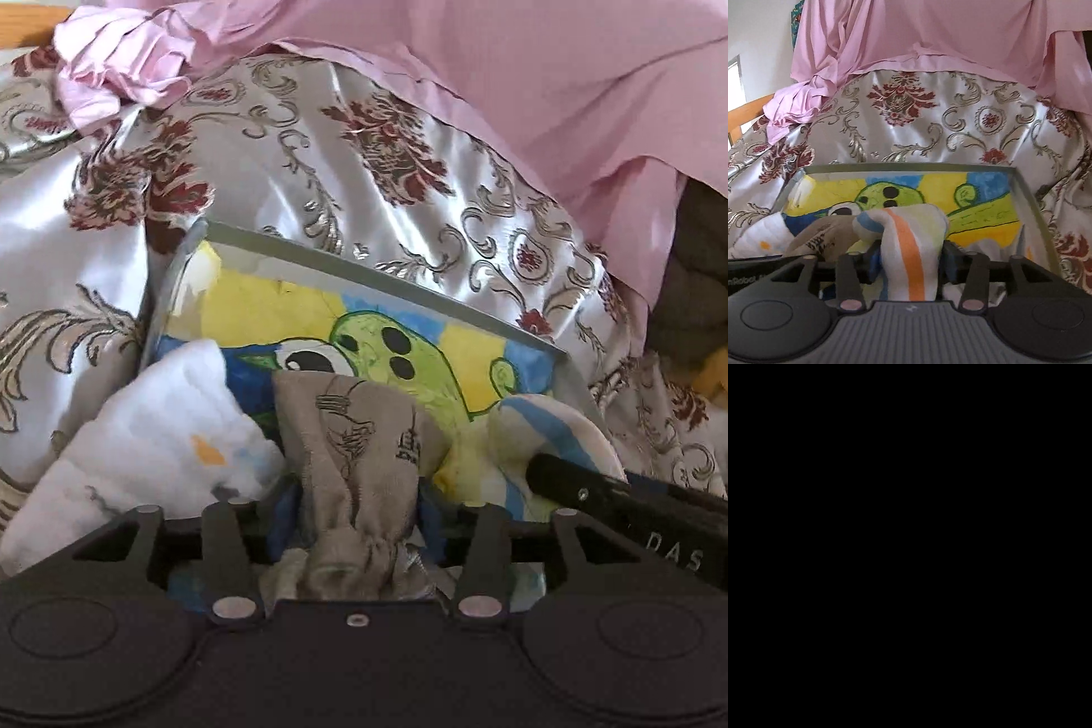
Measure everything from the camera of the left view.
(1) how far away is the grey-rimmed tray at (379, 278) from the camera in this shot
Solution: 30.0 cm
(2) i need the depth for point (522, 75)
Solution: 62.8 cm
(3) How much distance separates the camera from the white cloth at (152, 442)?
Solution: 11.3 cm
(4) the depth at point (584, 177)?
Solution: 67.6 cm
